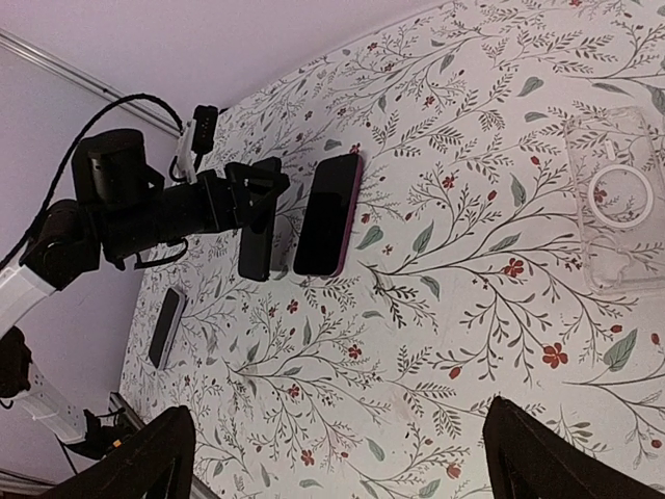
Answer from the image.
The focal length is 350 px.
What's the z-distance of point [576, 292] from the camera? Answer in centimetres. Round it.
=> 21 cm.
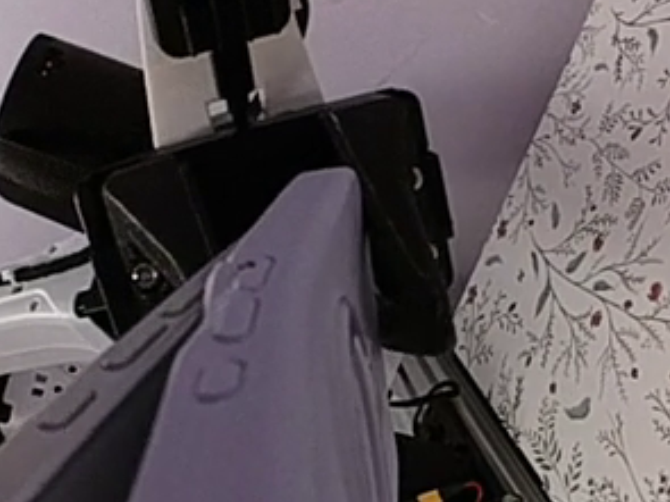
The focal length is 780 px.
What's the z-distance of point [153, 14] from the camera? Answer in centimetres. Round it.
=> 18 cm.
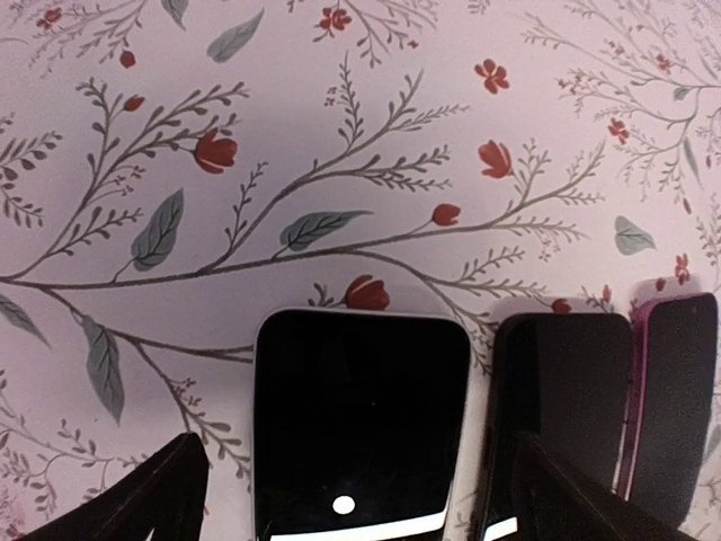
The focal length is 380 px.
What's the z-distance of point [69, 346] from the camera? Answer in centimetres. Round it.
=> 11 cm.
